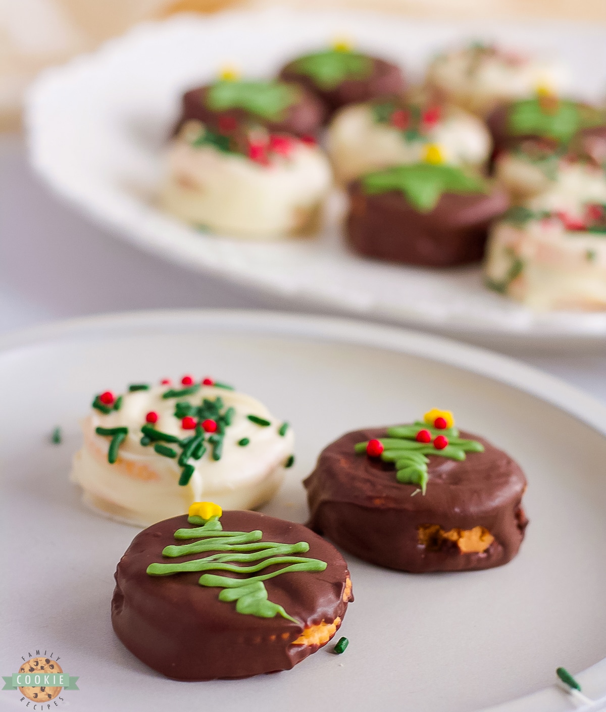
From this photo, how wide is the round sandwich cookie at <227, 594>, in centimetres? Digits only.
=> 4.9
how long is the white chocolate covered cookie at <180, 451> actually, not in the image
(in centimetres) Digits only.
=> 5.2
